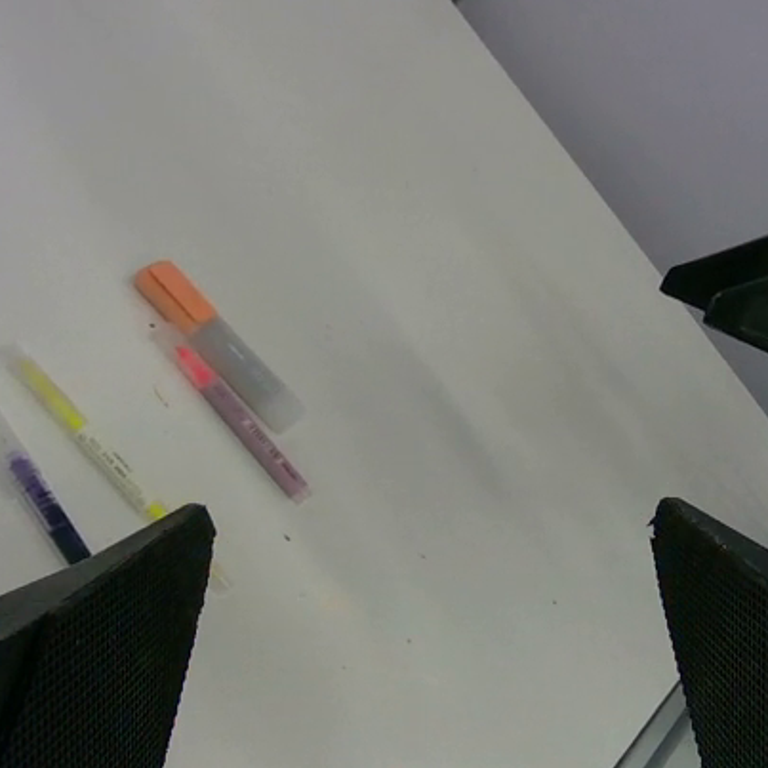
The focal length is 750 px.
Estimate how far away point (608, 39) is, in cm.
82.1
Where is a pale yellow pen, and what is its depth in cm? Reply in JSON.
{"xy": [20, 363], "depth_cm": 35.0}
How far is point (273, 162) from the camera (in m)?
0.529
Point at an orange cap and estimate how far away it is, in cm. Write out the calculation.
Pixel: (164, 286)
Endpoints: (147, 267), (199, 325)
Size in the image = √((199 - 147)² + (325 - 267)²) = 78 px
True size ≈ 4.2 cm
Depth = focal length · true size / size in the image = 750 · 4.2 / 78 = 40.4 cm
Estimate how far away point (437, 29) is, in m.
0.794
